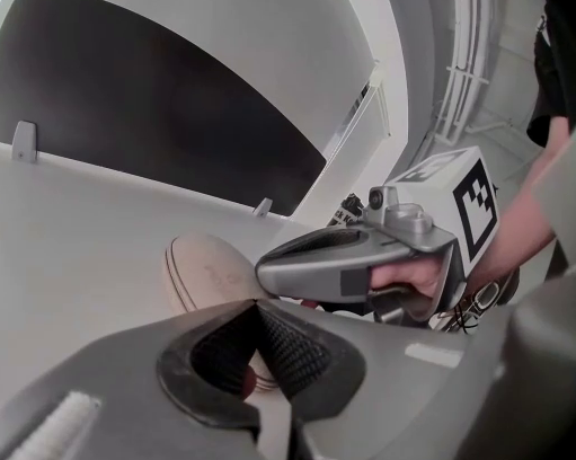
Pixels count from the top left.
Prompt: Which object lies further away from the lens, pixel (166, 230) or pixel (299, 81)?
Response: pixel (299, 81)

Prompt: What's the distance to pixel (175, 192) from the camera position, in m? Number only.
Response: 0.288

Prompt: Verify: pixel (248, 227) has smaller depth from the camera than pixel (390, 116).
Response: yes

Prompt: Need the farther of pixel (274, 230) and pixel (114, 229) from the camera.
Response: pixel (274, 230)

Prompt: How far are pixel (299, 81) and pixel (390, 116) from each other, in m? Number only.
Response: 1.191

